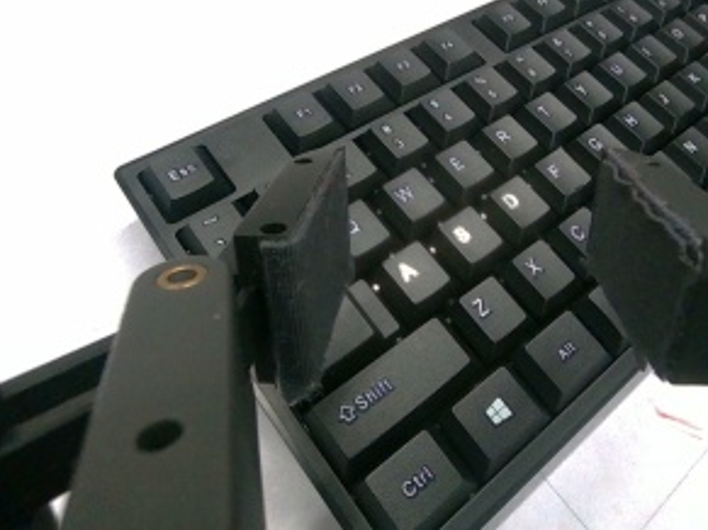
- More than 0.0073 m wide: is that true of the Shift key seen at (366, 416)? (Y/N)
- Y
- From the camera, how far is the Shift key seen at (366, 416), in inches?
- roughly 4.6 in
